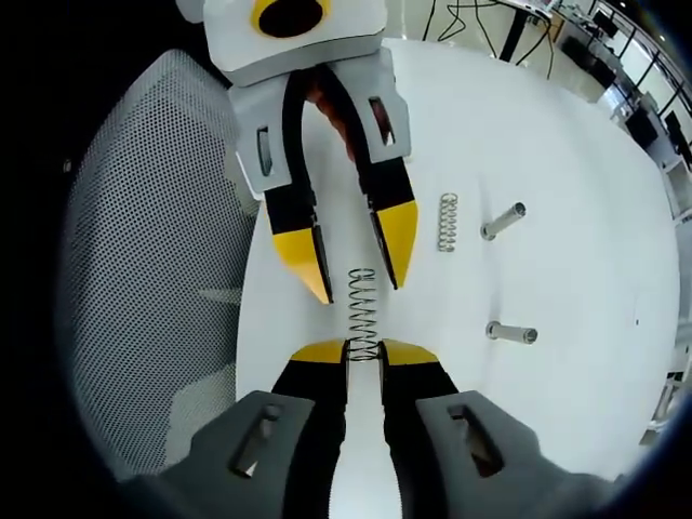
Q1. Figure out whether point 396,112 or point 463,89 is nearer the camera. Tell me briefly.
A1. Point 396,112 is nearer the lens.

Q2. Figure out whether point 449,314 or point 429,160 is nearer the camera. Tell me briefly.
A2. Point 449,314 is nearer the lens.

Q3. Figure out whether point 205,102 or point 358,115 is nearer the camera. Tell me briefly.
A3. Point 358,115 is nearer the lens.

Q4. What distance is point 221,150 from the camera at? Tell me briefly.
A4. That's 0.190 m.

